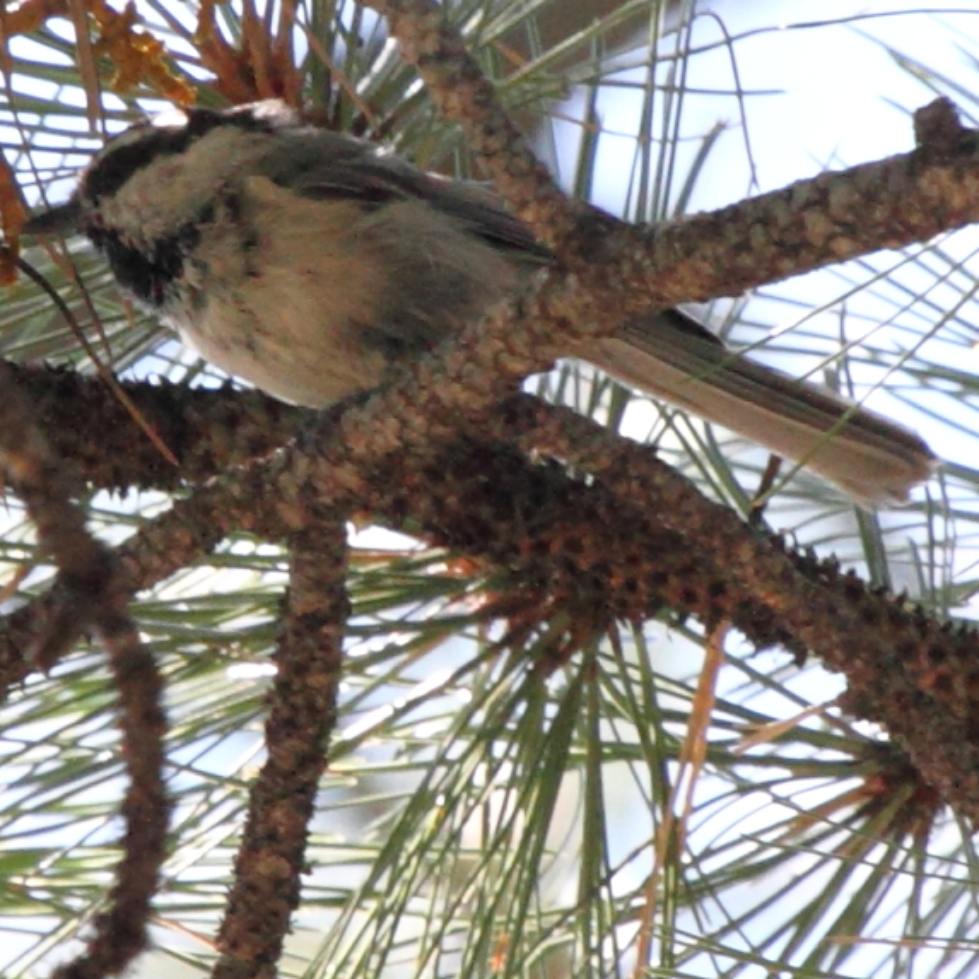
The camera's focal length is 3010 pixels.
Guess how far the bird perched on branch at (400,286) is from the lens. I need it in centimetres. Reply in plain English.
Around 44.5 centimetres.
